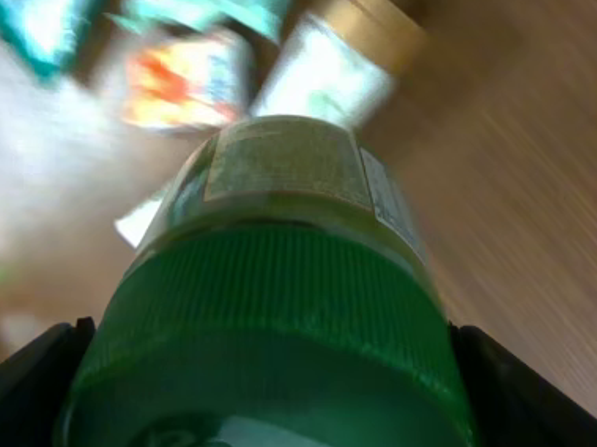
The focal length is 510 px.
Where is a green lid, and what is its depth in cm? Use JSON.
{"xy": [273, 329], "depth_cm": 6.6}
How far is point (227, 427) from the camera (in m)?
0.068
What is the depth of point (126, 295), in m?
0.080
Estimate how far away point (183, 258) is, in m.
0.079
